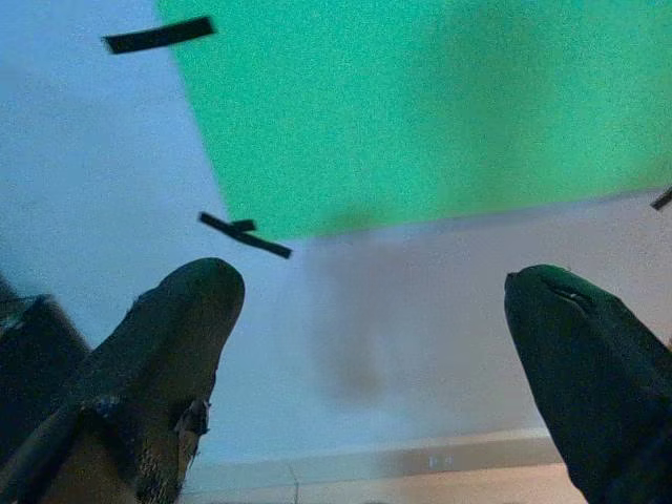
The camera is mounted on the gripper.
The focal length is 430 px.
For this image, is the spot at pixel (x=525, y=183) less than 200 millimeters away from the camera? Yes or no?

no

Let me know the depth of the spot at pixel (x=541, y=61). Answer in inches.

From the lens, the spot at pixel (x=541, y=61) is about 15.4 inches away.

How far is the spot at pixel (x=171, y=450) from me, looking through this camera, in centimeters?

The distance between the lens and the spot at pixel (x=171, y=450) is 6.9 centimeters.

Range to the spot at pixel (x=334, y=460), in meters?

The spot at pixel (x=334, y=460) appears at a camera distance of 0.816 meters.

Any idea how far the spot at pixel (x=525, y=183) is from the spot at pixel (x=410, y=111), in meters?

As the crow flies, the spot at pixel (x=525, y=183) to the spot at pixel (x=410, y=111) is 0.153 meters.

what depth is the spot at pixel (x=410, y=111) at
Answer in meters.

The distance from the camera to the spot at pixel (x=410, y=111) is 0.416 meters.

